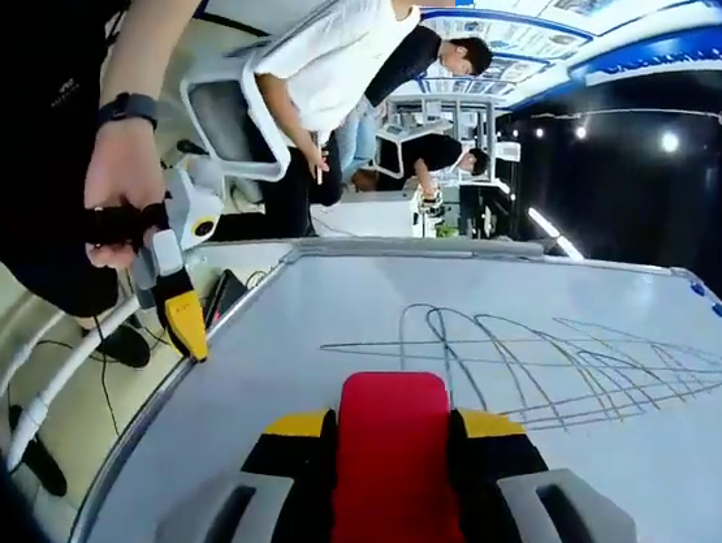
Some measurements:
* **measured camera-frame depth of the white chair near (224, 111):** 60.7 centimeters
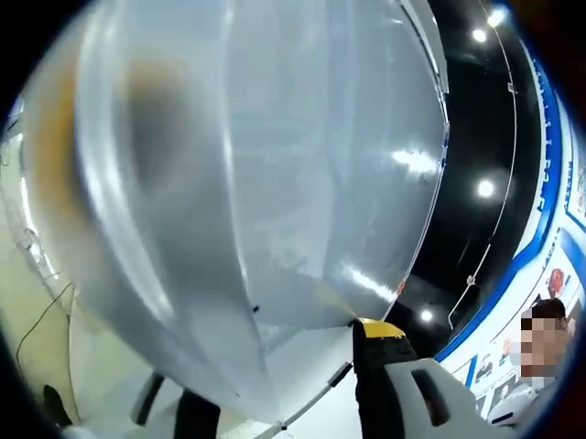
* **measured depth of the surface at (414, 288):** 180.3 centimeters
